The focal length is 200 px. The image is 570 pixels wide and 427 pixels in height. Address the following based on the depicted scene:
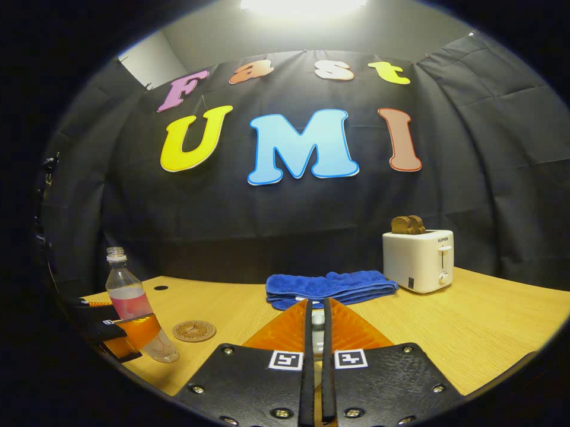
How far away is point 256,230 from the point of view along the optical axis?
0.658 metres

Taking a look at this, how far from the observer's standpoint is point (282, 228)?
25.55 inches

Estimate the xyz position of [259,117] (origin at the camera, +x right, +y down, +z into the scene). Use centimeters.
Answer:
(-12.6, -46.0, 71.0)

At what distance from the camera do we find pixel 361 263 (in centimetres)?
61.0

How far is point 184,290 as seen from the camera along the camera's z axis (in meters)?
0.556

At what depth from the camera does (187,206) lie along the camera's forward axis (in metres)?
0.678

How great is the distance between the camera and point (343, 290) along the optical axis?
414 millimetres

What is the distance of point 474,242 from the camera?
1.371 feet

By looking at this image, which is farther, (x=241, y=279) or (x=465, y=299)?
(x=241, y=279)

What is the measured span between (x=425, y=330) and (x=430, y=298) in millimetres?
149

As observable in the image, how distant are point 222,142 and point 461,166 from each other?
99.1cm

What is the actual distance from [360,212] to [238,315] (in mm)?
533

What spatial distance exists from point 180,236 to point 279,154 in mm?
525

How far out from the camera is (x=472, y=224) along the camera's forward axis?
43.6 cm

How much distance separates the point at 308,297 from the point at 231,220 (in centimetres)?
40.5

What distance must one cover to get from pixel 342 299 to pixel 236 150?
0.685m

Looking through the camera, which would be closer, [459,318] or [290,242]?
[459,318]

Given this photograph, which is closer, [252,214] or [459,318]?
[459,318]

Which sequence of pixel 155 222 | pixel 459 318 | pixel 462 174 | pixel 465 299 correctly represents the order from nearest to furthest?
pixel 459 318
pixel 465 299
pixel 462 174
pixel 155 222

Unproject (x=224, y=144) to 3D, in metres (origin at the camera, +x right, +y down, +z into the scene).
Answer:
(-0.256, -0.319, 0.707)

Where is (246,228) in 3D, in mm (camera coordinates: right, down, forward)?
(-137, 57, 662)

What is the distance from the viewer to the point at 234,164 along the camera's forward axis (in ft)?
2.270

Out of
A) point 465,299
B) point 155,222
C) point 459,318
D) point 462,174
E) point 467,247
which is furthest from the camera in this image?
point 155,222
